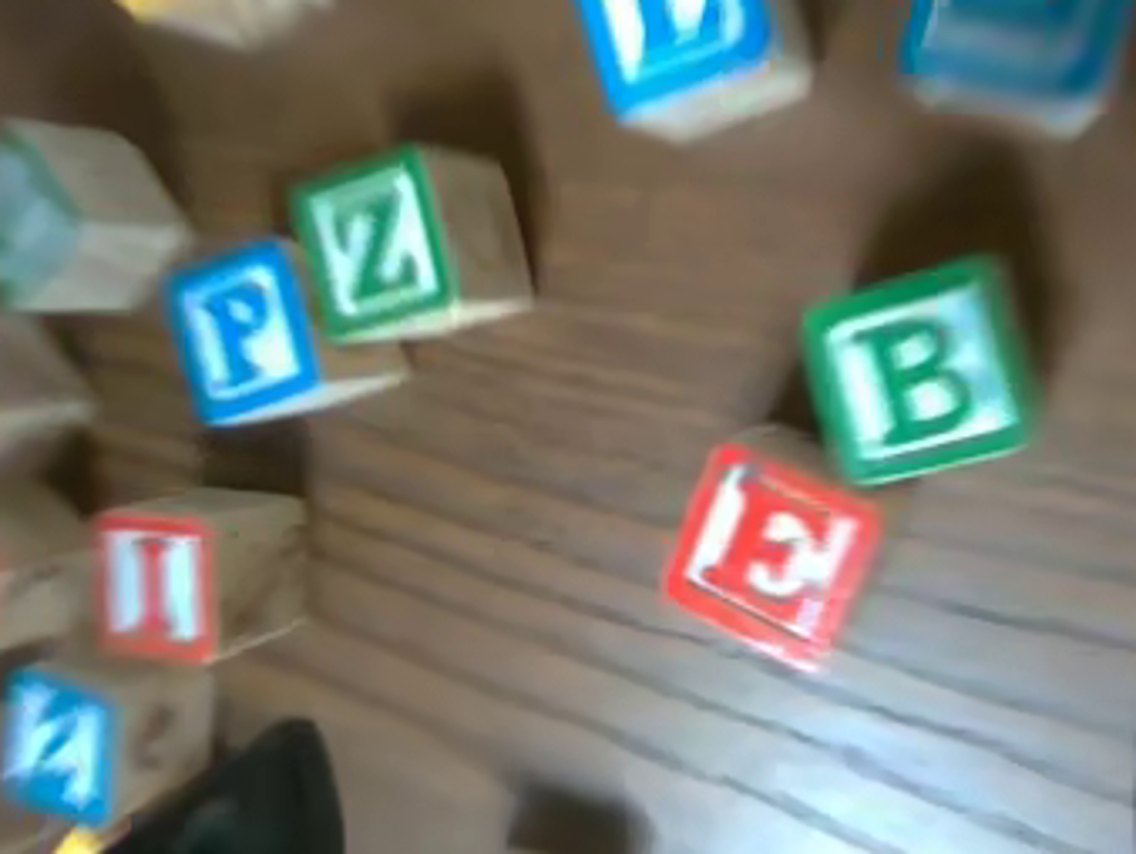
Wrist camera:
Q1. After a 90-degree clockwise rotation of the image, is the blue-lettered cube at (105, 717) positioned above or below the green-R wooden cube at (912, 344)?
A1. Above

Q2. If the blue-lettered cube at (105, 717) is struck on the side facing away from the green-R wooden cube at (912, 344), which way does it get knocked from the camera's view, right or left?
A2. Right

